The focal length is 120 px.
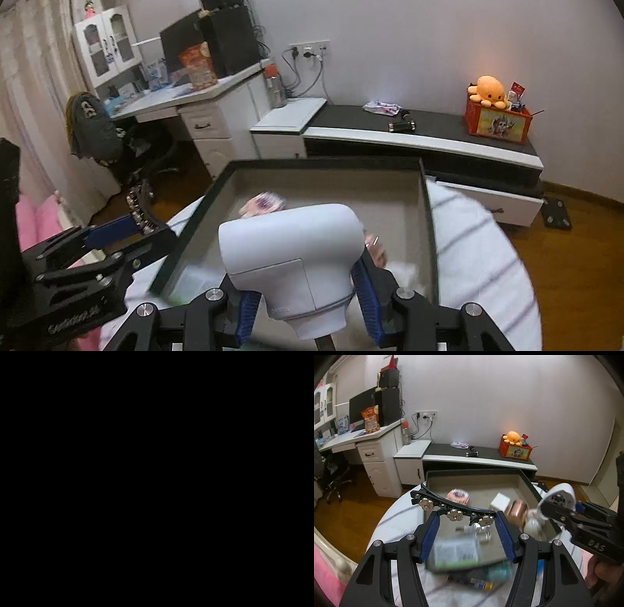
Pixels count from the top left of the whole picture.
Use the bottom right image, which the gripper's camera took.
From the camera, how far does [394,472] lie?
1.025 meters

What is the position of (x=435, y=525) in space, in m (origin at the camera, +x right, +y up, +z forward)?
(-0.028, -0.039, 0.102)

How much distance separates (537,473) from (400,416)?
199.1 centimetres

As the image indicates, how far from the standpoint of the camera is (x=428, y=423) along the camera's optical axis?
1.153 metres

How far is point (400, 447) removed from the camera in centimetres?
110.7

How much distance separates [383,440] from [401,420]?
0.379 metres

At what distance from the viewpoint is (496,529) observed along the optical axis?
25.0 cm

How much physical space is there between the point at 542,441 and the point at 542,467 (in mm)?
438

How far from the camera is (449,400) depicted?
0.997m

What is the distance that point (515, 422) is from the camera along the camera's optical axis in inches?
45.13

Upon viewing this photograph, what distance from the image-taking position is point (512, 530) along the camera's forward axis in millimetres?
83

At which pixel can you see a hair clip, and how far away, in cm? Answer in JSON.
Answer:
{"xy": [453, 508], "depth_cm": 11.5}

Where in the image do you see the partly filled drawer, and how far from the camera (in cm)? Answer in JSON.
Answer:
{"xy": [529, 483], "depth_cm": 30.8}

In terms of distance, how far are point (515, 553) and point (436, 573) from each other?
0.173 metres

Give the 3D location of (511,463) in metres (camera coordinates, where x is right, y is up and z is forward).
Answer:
(0.454, 0.193, 1.123)

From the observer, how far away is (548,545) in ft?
0.208

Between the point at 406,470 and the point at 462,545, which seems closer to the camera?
the point at 462,545

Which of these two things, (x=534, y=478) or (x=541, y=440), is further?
(x=541, y=440)

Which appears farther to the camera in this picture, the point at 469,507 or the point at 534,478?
the point at 534,478
